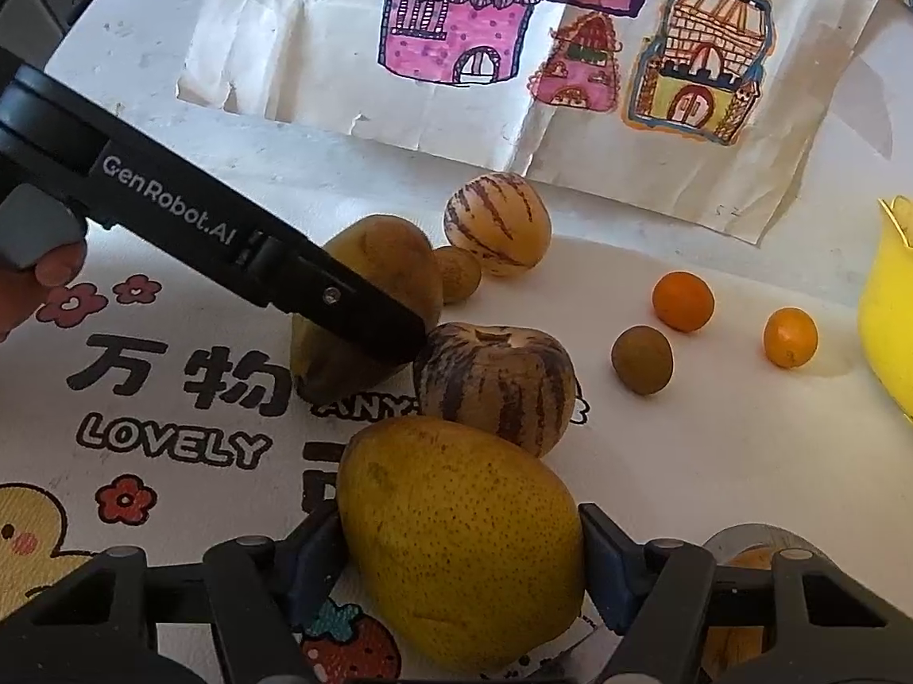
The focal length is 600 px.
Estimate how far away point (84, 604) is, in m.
0.069
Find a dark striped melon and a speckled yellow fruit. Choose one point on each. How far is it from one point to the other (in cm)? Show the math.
Dark striped melon: pixel (508, 382), depth ≈ 16.7 cm
Speckled yellow fruit: pixel (463, 532), depth ≈ 11.0 cm
Offset across the image ≈ 3.1 cm
Depth offset = 16.7 - 11.0 = 5.7 cm
Straight-line distance = sqrt(offset across the image^2 + depth offset^2) = sqrt(3.1^2 + 5.7^2) = 6.5 cm
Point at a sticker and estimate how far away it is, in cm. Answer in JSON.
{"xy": [459, 1], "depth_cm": 25.9}
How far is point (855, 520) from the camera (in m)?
0.220
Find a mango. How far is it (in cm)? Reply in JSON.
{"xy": [384, 249], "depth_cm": 19.3}
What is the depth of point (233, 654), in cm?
6.0
